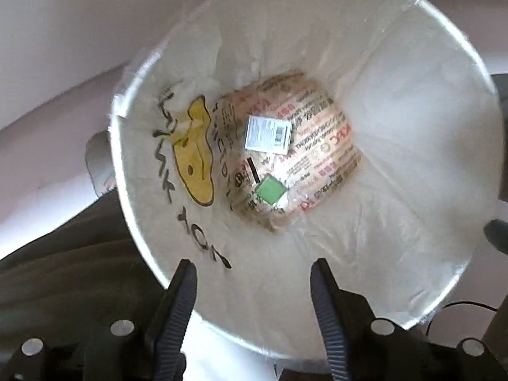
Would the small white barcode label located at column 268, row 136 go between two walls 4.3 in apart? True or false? true
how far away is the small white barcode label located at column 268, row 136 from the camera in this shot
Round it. I'd say 15 in.
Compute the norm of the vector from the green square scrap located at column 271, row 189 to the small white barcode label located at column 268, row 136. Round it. I get 3 in.
